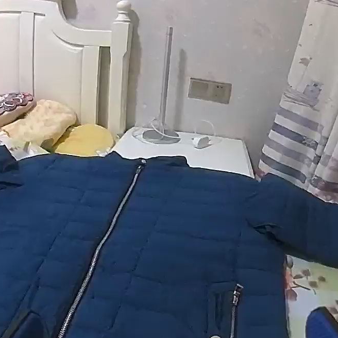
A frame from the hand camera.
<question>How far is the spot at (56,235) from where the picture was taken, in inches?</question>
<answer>17.9 inches</answer>
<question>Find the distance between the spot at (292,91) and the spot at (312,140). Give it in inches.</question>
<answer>7.1 inches</answer>
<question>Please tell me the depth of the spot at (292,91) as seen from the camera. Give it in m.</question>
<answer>1.026 metres</answer>
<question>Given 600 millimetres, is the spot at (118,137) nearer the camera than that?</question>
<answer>nope</answer>
